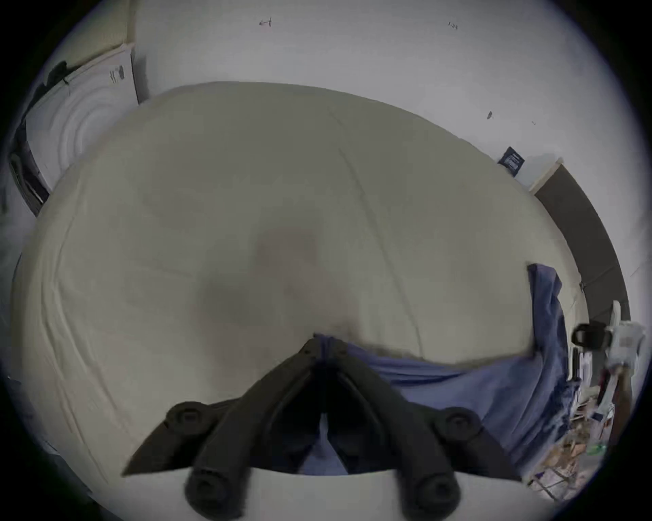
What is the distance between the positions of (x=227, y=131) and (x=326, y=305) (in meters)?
0.30

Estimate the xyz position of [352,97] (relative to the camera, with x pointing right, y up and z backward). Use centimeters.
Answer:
(8.3, 53.1, -47.0)

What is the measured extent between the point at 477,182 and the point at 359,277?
43.2cm

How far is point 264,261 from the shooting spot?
153 mm

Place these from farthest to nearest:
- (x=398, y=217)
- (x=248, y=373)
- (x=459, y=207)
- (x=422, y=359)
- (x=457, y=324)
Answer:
(x=459, y=207)
(x=398, y=217)
(x=457, y=324)
(x=422, y=359)
(x=248, y=373)

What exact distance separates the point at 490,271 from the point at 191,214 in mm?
378

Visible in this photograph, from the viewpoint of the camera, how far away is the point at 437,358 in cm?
14.3

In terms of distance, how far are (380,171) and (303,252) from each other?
174mm

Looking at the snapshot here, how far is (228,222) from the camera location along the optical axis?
16.2 centimetres

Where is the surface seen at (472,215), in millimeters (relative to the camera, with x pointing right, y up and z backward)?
(248, 79, -261)

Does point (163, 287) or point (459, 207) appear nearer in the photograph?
point (163, 287)

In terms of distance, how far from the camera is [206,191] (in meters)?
0.17

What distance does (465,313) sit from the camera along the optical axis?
0.558 ft

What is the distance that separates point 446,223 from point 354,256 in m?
0.16

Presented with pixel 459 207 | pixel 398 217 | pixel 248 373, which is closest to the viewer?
pixel 248 373

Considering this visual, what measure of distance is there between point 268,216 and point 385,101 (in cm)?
76.5

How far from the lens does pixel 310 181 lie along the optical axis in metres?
0.21

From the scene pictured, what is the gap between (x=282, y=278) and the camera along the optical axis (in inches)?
5.89

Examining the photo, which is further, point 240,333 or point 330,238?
point 330,238

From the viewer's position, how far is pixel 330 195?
0.20m

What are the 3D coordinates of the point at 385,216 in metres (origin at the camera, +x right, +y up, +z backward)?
(0.066, 0.050, -0.205)

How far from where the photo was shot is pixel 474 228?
0.799 feet
